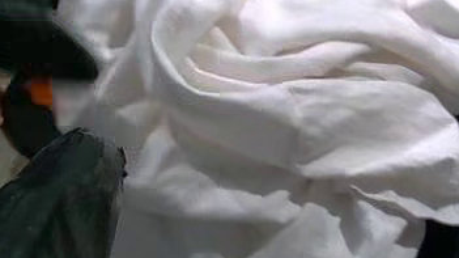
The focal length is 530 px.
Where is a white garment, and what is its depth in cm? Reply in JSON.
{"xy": [283, 84], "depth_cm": 26.7}
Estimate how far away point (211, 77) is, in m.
0.27
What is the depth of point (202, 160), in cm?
26.4
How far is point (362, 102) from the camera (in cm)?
28.0
